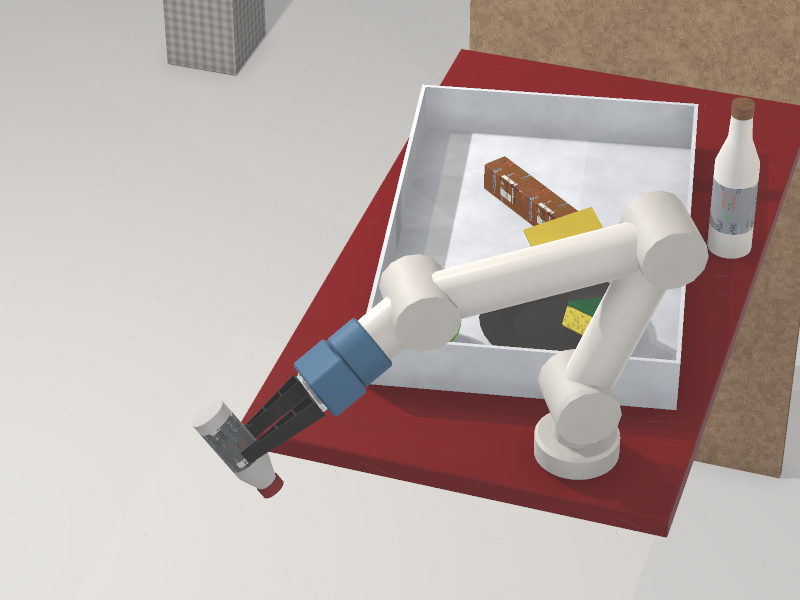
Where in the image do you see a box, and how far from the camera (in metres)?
(523, 192), 3.263 metres

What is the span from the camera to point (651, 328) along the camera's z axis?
10.126 ft

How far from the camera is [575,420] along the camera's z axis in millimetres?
2801

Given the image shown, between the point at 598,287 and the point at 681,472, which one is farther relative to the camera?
the point at 598,287

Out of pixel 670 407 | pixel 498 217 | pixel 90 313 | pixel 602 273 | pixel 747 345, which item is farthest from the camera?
pixel 90 313

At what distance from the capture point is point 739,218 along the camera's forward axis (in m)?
3.174

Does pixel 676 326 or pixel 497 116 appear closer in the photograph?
pixel 676 326

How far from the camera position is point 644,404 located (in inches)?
116.55

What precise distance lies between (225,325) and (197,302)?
9.1 cm

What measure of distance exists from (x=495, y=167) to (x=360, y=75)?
184.0 centimetres

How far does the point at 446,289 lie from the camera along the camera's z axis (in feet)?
9.000

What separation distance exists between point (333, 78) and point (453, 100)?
1.696 meters

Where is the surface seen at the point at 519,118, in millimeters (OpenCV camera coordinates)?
(174, -265, 3436)

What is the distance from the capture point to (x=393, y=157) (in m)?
4.859

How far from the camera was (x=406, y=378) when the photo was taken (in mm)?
2988

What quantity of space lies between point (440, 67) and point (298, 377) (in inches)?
94.59

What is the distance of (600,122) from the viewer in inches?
134.70

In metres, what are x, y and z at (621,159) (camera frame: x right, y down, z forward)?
(0.320, -0.203, 3.402)
